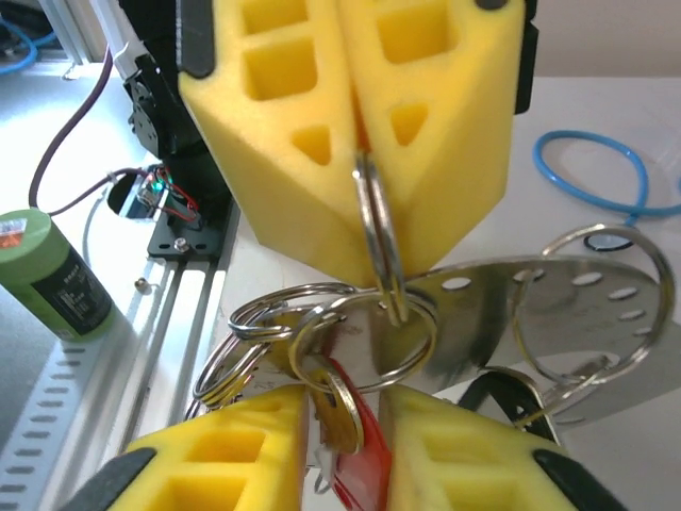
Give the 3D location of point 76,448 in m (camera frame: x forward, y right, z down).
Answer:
(0.287, -0.182, 0.134)

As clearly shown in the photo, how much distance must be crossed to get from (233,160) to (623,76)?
0.819m

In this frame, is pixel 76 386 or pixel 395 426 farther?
pixel 76 386

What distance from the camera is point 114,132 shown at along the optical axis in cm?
53.0

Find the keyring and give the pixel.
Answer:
(375, 228)

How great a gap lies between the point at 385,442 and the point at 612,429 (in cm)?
29.9

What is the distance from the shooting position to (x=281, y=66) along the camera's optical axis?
2.46 inches

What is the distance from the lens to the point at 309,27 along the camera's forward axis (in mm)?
61

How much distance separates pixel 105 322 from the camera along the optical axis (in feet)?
1.117

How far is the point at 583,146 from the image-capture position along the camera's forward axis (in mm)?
506

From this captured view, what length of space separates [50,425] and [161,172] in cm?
24.3

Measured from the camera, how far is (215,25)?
65mm

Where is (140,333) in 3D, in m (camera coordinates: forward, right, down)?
(0.345, -0.164, 0.065)

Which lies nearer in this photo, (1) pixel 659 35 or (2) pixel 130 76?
(2) pixel 130 76

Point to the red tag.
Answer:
(356, 463)

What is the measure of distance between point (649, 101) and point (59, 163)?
30.30 inches

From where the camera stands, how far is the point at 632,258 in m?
0.390

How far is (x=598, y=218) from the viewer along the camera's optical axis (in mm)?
424

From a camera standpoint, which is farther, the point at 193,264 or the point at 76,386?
the point at 193,264
